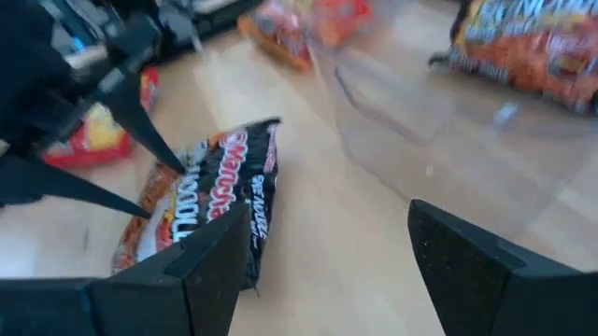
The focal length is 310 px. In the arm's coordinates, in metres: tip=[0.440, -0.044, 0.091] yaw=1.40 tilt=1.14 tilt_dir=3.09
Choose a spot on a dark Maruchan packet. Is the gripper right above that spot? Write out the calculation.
Dark Maruchan packet: pixel (231, 164)
Spot straight below the gripper: (359, 310)
Gap right in the picture ≈ -0.078 m
Gap up in the picture ≈ 0.100 m
Picture right, in the arm's axes = (cos(yaw), sin(yaw)) = (cos(1.40), sin(1.40)) = (0.170, 0.985)
Picture up, in the arm's axes = (-sin(yaw), cos(yaw)) = (-0.985, 0.170)
Move = gap right × picture right + gap up × picture up = -0.078 × (0.170, 0.985) + 0.100 × (-0.985, 0.170) = (-0.112, -0.060) m
Target = tip + move = (0.440, -0.044) + (-0.112, -0.060) = (0.328, -0.104) m
Length of the move = √((-0.112)² + (-0.060)²) = 0.127 m
Lined up (within 0.02 m)? 0.127 ≥ 0.02, so no
